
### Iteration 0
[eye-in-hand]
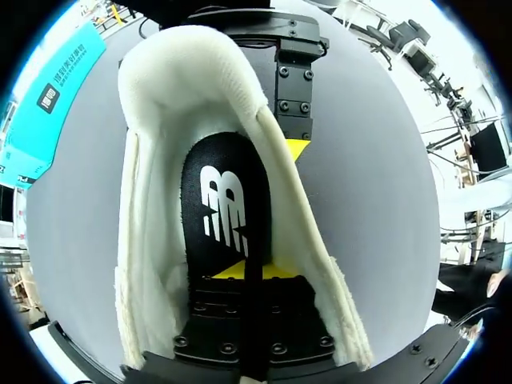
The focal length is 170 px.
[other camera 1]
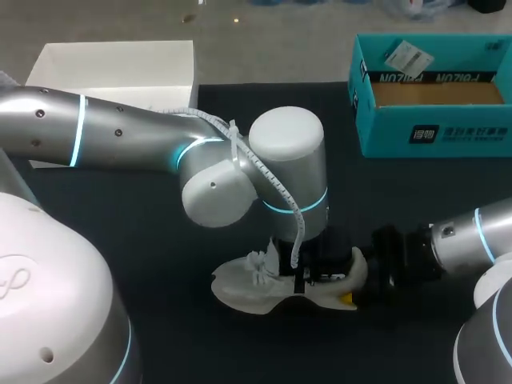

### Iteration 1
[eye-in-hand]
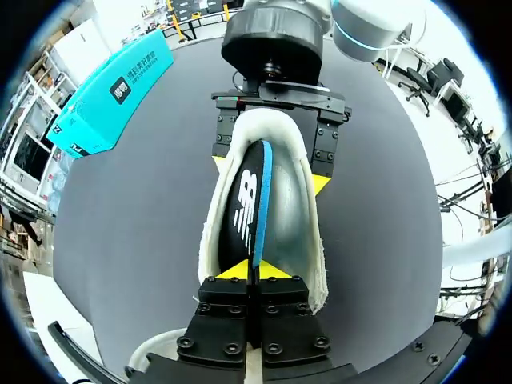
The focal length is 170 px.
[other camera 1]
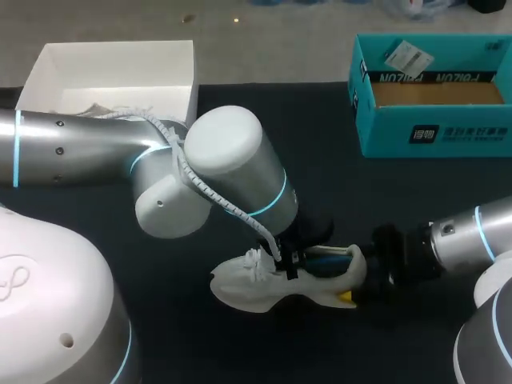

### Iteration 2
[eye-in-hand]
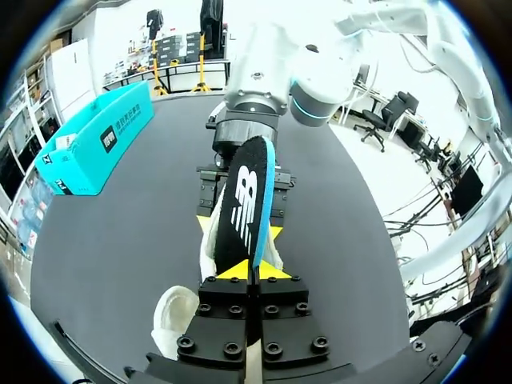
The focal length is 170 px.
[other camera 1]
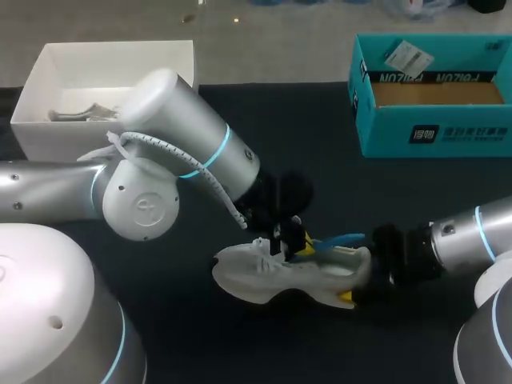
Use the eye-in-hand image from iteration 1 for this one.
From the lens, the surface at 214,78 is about 31.4 centimeters away.
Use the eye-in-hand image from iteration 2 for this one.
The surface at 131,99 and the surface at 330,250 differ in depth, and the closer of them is the surface at 330,250.
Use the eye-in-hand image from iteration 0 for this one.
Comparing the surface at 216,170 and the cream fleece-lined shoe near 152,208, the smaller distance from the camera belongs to the cream fleece-lined shoe near 152,208.
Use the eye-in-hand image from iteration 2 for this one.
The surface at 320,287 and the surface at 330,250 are 7.1 centimeters apart.
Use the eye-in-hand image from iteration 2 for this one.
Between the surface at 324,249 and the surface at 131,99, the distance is 63.7 centimeters.
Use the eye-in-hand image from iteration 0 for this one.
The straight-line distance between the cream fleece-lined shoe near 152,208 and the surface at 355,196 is 17.1 centimeters.
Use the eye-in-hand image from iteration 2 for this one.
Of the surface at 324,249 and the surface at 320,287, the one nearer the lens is the surface at 320,287.
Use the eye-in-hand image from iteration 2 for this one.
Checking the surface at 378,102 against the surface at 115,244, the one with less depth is the surface at 115,244.
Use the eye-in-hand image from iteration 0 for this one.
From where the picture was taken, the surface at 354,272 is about 13.6 centimeters away.
